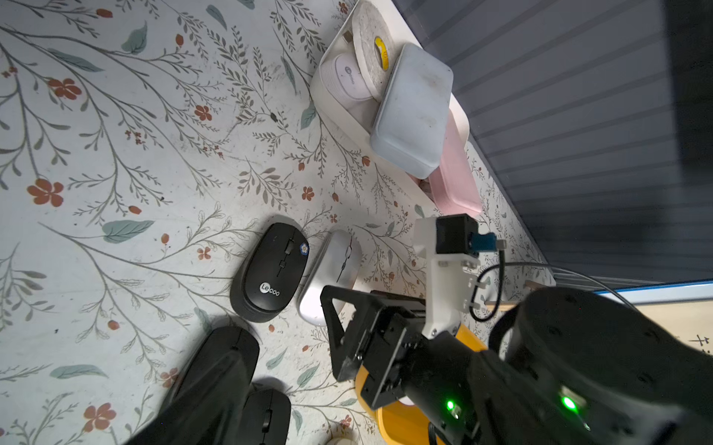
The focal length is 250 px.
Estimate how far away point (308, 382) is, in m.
0.292
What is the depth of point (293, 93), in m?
0.298
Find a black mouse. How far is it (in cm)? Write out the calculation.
Position in the image: (271, 271)
Endpoints: (246, 257), (296, 289)
Size in the image = sqrt((296 - 246)^2 + (289 - 257)^2) = 59 px
Real size ≈ 5.8 cm
Distance from the camera = focal length * real size / size in the image = 250 * 5.8 / 59 = 24.6 cm
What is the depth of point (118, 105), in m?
0.206
